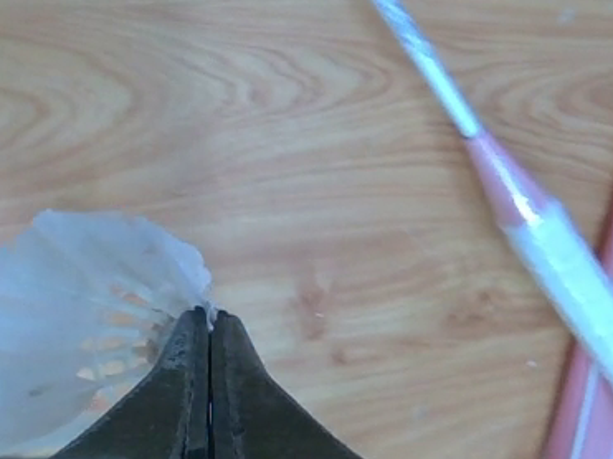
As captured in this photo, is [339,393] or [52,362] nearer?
[52,362]

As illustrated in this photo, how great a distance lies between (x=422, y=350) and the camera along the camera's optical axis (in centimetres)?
34.9

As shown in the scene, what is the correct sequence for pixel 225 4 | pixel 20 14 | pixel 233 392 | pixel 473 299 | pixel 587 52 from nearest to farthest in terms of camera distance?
1. pixel 233 392
2. pixel 20 14
3. pixel 225 4
4. pixel 587 52
5. pixel 473 299

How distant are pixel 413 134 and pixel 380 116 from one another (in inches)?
0.72

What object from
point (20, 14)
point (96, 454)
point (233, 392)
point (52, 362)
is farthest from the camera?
point (20, 14)

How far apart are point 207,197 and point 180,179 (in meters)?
0.013

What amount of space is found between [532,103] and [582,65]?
0.028 meters

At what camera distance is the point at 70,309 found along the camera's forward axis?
0.499ft

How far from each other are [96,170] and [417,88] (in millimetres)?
131

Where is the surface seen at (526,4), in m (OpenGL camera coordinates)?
(0.087, 0.091, -0.300)

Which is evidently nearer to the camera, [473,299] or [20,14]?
[20,14]

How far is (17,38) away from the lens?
0.222 metres

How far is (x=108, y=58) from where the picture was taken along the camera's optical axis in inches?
9.31

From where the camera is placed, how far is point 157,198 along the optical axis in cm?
26.3

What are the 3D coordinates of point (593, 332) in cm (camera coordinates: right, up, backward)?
(13.1, -4.8, -34.7)

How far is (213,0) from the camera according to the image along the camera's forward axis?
24.5 cm

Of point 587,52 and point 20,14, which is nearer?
point 20,14

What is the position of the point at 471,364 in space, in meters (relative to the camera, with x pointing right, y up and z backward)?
(0.080, -0.067, -0.366)

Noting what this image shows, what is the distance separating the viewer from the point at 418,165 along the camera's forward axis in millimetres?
308

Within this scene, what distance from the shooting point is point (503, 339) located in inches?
14.54

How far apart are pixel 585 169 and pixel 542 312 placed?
7.5cm

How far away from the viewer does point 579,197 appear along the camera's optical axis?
35.3 centimetres

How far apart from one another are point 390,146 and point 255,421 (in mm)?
222
